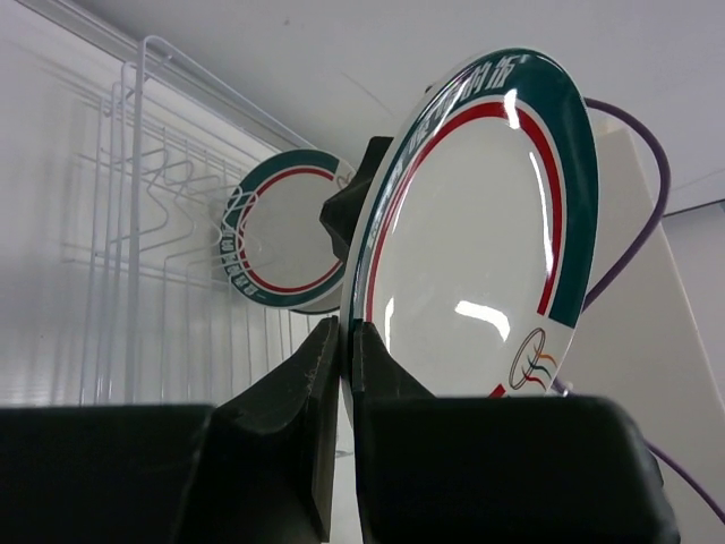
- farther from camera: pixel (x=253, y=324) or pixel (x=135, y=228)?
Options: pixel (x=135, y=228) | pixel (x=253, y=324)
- pixel (x=253, y=324)
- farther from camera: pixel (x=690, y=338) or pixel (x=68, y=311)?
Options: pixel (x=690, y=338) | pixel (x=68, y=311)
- pixel (x=690, y=338)
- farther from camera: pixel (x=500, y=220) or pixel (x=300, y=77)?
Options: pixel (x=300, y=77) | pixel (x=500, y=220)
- pixel (x=300, y=77)
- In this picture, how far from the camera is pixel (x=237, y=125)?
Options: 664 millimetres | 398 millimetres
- 664 millimetres
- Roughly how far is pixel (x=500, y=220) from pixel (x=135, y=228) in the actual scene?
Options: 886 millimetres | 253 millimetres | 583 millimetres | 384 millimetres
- 384 millimetres
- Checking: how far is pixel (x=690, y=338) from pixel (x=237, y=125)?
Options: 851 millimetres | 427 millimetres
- 851 millimetres
